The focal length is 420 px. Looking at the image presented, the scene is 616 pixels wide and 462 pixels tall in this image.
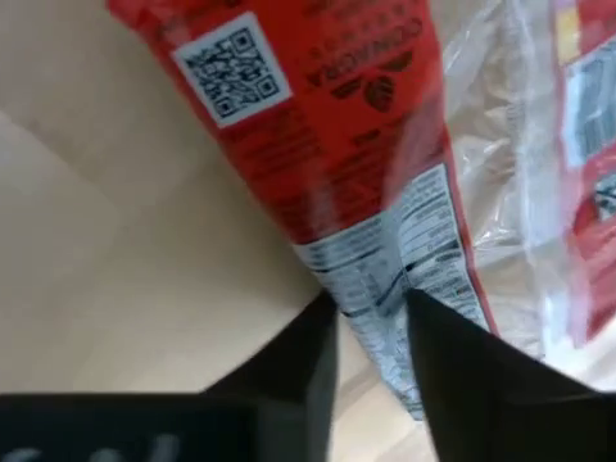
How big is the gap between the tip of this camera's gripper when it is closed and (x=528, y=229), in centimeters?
5.3

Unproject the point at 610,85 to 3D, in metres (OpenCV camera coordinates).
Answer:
(0.078, -0.038, 0.101)

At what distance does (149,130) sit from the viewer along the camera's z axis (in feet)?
0.23

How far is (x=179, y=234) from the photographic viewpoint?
84 mm

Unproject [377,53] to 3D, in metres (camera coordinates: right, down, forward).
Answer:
(0.013, -0.032, 0.073)

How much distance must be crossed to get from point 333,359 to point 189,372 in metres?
0.04

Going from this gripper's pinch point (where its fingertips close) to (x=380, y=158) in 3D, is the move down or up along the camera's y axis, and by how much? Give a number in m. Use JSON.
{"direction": "up", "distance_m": 0.034}

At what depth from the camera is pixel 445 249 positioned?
10.9cm

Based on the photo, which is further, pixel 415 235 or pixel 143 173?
pixel 415 235

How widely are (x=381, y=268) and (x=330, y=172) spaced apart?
2.9 centimetres

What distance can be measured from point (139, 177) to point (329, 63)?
1.53 inches

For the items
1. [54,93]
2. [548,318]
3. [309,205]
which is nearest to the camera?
[54,93]

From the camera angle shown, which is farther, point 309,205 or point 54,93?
point 309,205

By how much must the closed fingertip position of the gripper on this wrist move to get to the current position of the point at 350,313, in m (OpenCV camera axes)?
(-0.008, 0.001, -0.006)

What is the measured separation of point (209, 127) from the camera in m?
0.07

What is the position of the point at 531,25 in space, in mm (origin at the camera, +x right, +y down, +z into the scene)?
(49, -45, 87)

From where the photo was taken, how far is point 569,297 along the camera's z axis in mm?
147

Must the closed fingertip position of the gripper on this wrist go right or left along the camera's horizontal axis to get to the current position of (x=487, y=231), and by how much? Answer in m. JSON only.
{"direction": "right", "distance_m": 0.032}

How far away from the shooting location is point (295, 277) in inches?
3.94

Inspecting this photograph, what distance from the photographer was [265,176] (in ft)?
0.26

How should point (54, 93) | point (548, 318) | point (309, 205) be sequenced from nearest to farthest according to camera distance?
point (54, 93), point (309, 205), point (548, 318)

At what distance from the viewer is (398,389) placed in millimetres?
128

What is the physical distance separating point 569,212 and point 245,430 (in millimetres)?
124

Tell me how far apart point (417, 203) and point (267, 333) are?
0.05m

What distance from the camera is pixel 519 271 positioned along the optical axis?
0.13 metres

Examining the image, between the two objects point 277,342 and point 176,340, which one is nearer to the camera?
point 277,342

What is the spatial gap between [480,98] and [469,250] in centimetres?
4.2
